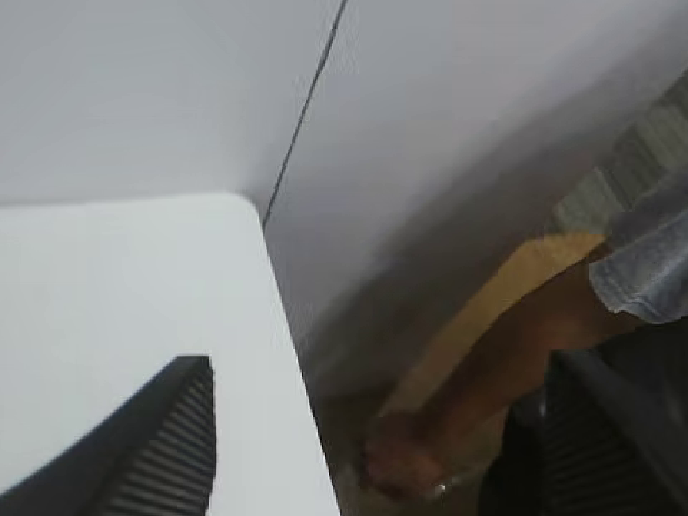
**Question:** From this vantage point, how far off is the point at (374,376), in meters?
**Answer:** approx. 1.401 meters

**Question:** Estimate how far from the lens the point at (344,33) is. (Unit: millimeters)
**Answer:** approx. 589 millimeters

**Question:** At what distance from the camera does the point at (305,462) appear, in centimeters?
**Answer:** approx. 58.9 centimeters

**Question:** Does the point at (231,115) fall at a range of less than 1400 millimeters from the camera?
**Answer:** yes

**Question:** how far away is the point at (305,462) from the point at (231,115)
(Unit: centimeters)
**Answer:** approx. 29.5 centimeters

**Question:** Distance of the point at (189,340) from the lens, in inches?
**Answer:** approx. 24.5 inches

